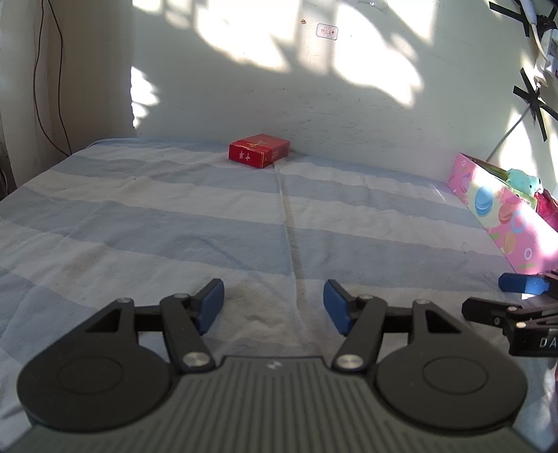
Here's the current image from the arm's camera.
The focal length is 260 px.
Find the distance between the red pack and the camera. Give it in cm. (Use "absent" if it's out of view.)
34 centimetres
